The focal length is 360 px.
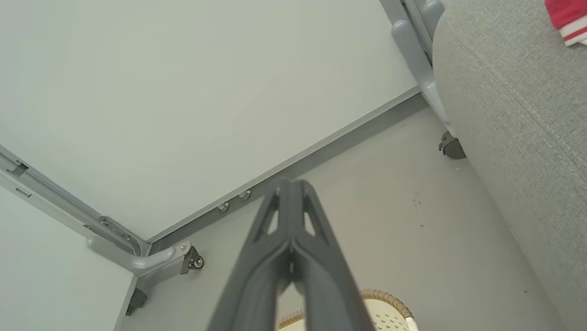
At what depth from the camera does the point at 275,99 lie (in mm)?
834

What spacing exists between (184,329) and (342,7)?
83.1 cm

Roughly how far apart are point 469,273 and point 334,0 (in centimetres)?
55.1

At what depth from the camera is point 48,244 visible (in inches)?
33.44

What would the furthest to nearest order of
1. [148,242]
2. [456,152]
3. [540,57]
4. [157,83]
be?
[148,242], [157,83], [456,152], [540,57]

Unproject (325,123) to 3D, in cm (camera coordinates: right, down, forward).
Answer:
(8.0, -10.3, 88.1)

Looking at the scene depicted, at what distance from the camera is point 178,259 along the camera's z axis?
99.0cm

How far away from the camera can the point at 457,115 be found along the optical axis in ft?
1.456

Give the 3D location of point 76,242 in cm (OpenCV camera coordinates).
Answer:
(-57.6, 20.4, 91.4)

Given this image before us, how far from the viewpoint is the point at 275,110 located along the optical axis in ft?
2.795

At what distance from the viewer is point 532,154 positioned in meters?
0.286

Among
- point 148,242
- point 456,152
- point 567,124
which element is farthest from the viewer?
point 148,242

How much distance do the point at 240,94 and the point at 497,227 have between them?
57.6 cm

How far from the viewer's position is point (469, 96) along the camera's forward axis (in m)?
0.385

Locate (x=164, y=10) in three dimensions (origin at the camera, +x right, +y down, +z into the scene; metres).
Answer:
(-0.261, -0.314, 0.699)

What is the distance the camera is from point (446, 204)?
2.204 feet

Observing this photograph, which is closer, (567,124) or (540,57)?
(567,124)

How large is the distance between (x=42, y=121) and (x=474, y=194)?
3.225 ft

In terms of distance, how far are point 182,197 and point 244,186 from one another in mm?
187

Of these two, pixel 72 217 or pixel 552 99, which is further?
pixel 72 217

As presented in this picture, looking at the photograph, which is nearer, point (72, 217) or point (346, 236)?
point (346, 236)

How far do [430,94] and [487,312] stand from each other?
0.447 m

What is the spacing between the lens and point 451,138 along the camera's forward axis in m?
0.706
